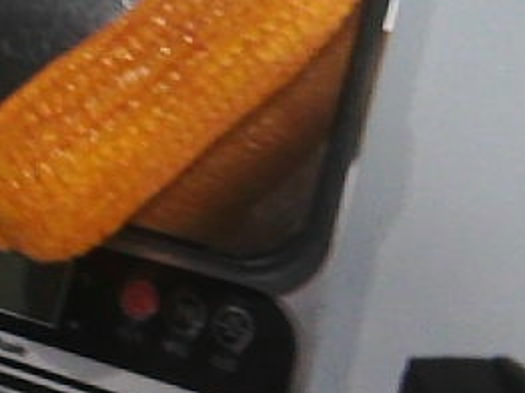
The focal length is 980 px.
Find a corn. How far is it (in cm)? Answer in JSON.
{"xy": [113, 121], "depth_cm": 25.8}
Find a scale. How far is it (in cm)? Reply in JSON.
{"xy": [157, 337], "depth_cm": 28.9}
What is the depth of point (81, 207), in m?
0.26
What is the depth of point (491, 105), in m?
0.31
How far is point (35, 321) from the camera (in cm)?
30.2
